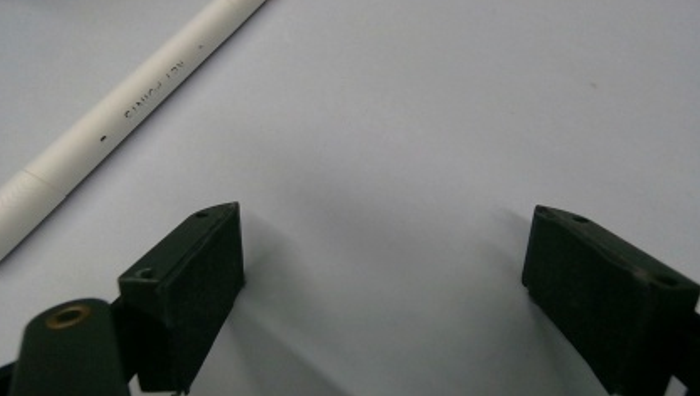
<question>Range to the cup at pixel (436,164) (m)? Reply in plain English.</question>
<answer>This photo doesn't show any cup.</answer>
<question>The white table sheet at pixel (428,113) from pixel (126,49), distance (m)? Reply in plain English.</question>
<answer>Approximately 0.121 m.</answer>
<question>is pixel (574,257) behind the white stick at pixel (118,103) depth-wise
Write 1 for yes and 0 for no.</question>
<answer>0</answer>
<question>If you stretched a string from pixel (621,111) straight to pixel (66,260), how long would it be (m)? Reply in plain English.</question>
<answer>Approximately 0.191 m.</answer>
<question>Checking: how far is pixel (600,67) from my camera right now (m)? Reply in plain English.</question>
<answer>Depth: 0.143 m.</answer>
